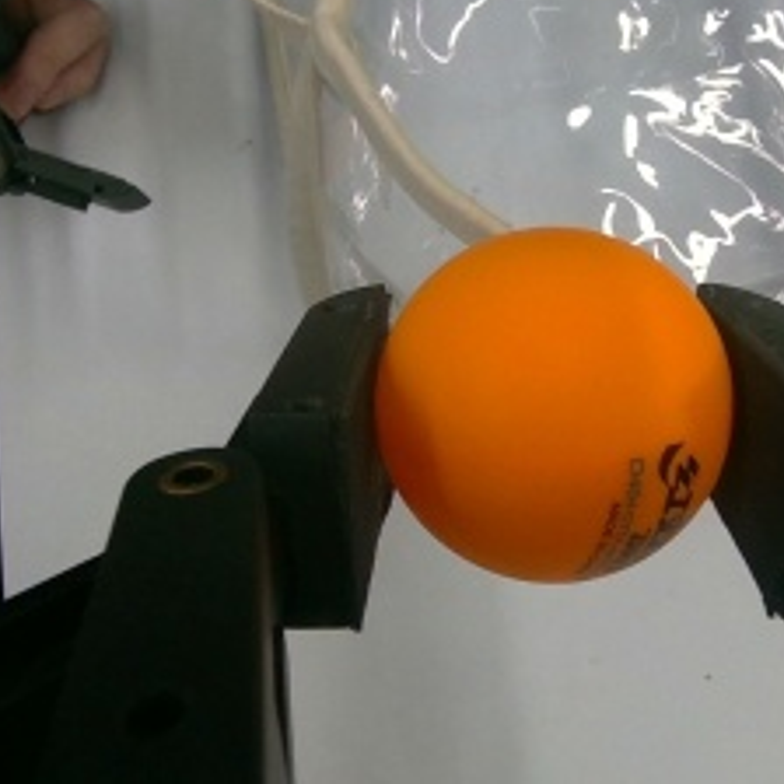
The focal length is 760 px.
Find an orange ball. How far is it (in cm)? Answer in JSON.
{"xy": [554, 404], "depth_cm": 8.3}
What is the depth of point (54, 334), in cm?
34.9
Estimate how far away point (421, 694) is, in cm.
31.0
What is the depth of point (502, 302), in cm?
8.8
